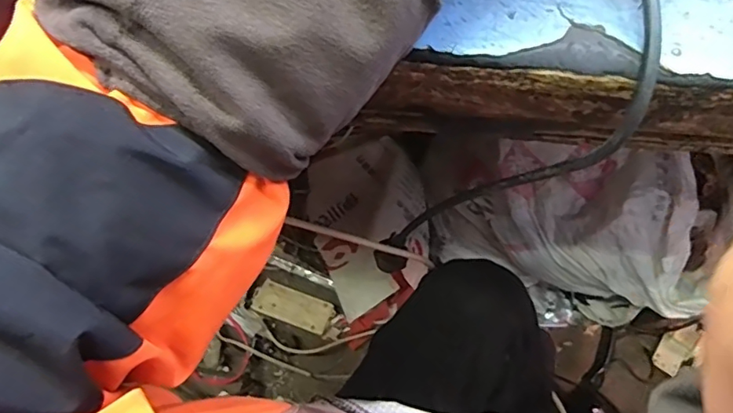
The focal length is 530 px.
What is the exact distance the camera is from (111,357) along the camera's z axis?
0.617 feet

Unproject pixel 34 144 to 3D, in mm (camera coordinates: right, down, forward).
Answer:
(-104, -20, 167)

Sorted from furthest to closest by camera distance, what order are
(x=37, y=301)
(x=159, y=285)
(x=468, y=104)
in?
(x=468, y=104) → (x=159, y=285) → (x=37, y=301)

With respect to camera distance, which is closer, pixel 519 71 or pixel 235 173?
pixel 235 173

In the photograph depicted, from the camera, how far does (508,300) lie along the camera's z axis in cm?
54.3

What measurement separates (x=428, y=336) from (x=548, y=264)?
307mm

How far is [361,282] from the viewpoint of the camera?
1016 millimetres

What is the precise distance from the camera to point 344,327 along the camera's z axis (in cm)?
100.2

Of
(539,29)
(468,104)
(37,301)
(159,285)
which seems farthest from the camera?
(468,104)

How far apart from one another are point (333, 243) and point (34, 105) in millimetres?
857

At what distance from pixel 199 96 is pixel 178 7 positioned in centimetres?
2.9

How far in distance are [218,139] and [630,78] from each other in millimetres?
188

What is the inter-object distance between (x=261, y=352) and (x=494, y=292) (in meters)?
0.57

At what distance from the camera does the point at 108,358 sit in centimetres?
18.8

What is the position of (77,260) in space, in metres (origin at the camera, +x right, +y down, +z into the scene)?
(-0.095, 0.018, 0.175)

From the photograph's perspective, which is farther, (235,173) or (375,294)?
(375,294)

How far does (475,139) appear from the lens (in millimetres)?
813

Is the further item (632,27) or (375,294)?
(375,294)

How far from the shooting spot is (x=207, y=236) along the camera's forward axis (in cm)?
20.0

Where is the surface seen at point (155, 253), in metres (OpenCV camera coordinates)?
(-0.075, 0.017, 0.189)

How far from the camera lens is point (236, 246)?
214mm

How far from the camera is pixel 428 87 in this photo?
11.66 inches

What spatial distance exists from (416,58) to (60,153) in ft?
0.51
